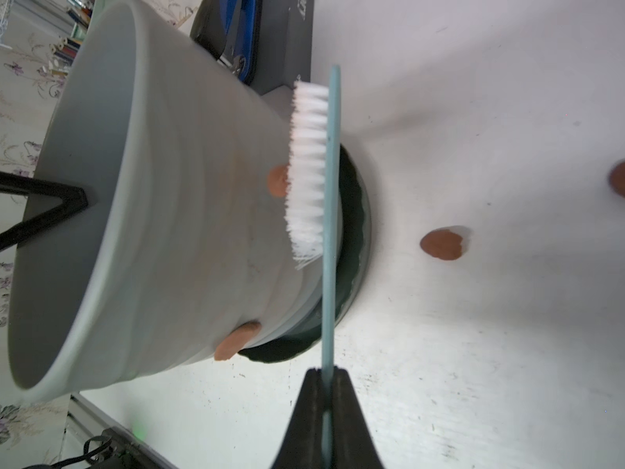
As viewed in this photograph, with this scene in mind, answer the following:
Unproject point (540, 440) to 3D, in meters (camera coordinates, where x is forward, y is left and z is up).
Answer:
(0.141, -0.126, -0.106)

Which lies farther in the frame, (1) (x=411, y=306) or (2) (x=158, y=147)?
(1) (x=411, y=306)

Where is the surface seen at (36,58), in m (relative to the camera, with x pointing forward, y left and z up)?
(0.578, 0.590, 0.353)

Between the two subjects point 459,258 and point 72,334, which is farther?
point 459,258

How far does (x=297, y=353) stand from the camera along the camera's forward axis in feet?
0.689

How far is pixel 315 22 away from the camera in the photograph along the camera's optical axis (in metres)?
0.296

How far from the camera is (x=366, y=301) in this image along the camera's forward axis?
8.31 inches

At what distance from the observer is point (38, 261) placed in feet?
0.649

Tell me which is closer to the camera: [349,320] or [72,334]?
[72,334]

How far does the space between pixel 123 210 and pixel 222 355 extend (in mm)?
96

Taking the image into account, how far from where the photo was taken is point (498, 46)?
0.604 feet

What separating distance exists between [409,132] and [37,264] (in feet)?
0.972

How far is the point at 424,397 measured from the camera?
17.7 cm

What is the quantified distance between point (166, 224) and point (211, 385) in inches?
10.65

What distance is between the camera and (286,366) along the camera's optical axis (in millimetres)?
248

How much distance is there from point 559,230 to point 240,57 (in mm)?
316

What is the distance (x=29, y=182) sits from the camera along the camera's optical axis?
0.596 ft
